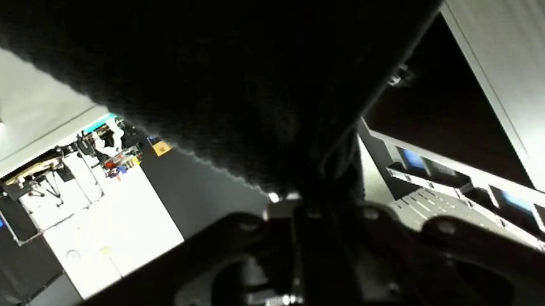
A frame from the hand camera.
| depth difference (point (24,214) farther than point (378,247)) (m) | 4.94 |
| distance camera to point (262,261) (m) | 0.12 |
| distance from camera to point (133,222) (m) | 5.40 |
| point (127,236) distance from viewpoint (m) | 5.38 |
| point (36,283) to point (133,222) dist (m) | 1.23 |
